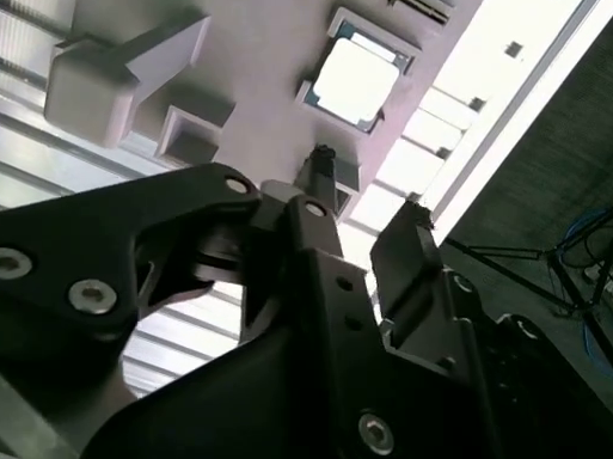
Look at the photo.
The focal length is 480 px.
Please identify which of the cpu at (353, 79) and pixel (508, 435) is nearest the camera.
I'd say pixel (508, 435).
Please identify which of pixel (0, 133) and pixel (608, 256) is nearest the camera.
I'd say pixel (0, 133).
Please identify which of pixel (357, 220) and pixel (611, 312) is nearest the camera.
I'd say pixel (357, 220).
